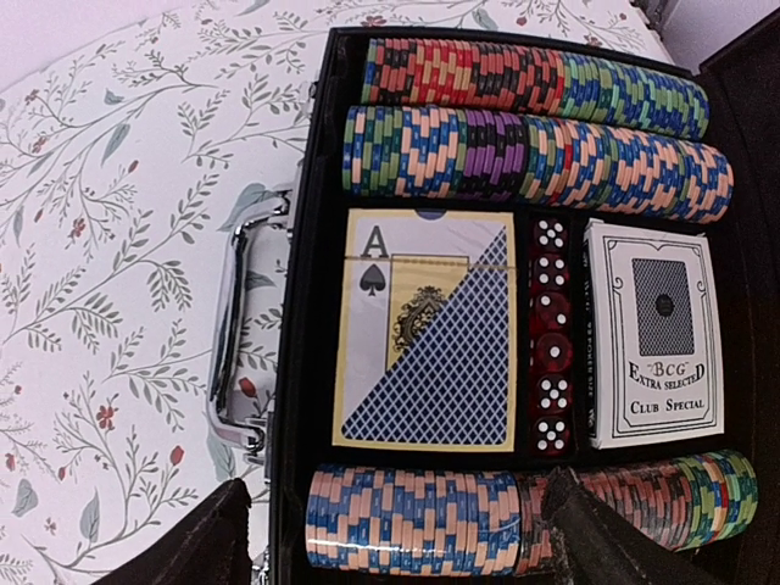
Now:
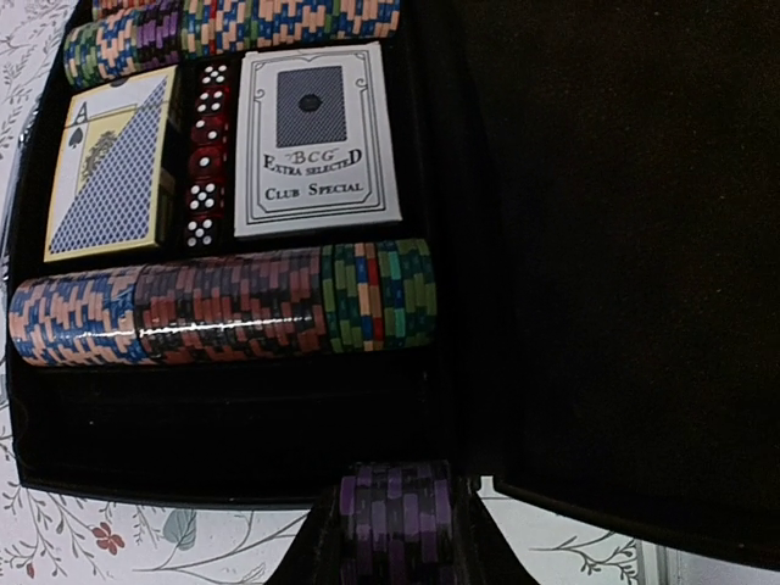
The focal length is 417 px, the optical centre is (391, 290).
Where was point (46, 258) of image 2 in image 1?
[337, 442]
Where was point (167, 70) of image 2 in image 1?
[501, 216]
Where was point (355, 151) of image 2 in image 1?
[699, 366]
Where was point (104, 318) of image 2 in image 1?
[478, 550]
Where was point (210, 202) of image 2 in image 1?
[563, 402]
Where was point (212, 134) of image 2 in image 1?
[561, 318]
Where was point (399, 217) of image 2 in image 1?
[722, 431]
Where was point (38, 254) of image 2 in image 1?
[324, 435]
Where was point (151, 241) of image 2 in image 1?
[509, 449]
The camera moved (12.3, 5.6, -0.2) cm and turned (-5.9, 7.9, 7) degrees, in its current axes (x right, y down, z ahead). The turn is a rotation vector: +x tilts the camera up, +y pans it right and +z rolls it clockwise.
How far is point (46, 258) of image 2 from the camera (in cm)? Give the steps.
Same point in image 1: (337, 442)
Lens distortion: too large to triangulate
Depth ~ 14.2 cm
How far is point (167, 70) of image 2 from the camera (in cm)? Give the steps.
Same point in image 1: (501, 216)
Lens distortion: too large to triangulate
Depth ~ 15.8 cm
